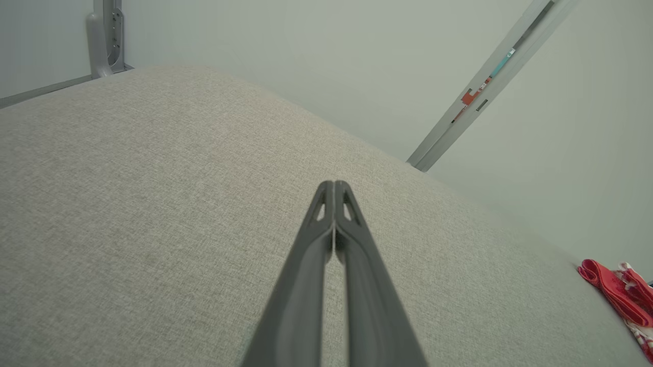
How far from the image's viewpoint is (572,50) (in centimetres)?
53.9

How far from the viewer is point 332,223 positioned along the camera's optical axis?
0.267 feet

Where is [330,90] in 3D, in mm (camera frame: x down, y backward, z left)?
(-238, -706, -15)

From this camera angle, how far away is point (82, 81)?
0.666 metres

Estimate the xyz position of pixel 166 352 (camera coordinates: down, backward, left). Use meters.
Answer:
(0.102, -0.138, 0.091)

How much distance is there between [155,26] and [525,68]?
0.995 m

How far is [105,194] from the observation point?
18.4 cm

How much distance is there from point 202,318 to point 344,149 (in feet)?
0.917

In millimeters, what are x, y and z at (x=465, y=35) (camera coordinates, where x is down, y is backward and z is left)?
(-325, -571, -326)

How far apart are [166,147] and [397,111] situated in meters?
0.600

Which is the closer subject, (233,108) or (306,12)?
(233,108)

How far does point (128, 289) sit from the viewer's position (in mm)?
150

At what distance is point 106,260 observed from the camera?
15.6cm

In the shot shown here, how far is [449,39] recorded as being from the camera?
58.2 cm

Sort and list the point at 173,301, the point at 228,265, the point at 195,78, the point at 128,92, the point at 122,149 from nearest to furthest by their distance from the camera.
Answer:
the point at 173,301 < the point at 228,265 < the point at 122,149 < the point at 128,92 < the point at 195,78

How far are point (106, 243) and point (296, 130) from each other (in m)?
0.248

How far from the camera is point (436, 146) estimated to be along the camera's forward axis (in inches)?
28.87

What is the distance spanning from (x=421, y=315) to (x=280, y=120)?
0.965ft

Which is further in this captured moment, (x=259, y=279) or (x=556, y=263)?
(x=556, y=263)

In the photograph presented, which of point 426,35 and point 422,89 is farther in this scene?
point 422,89

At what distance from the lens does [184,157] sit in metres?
0.239

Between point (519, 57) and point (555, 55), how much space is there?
0.079 metres

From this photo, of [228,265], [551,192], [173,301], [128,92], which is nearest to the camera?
[173,301]
